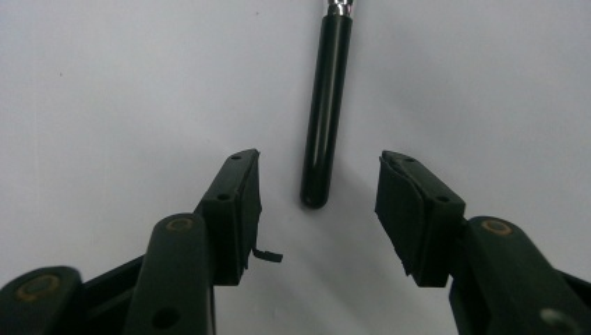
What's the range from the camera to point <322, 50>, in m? approximately 0.116 m
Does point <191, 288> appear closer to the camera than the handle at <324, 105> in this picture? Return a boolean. true
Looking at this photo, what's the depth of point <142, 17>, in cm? approximately 12.6 cm
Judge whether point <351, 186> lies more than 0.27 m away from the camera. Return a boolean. false
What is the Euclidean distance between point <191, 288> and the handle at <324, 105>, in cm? approximately 8.4 cm
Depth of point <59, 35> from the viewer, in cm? approximately 12.8 cm
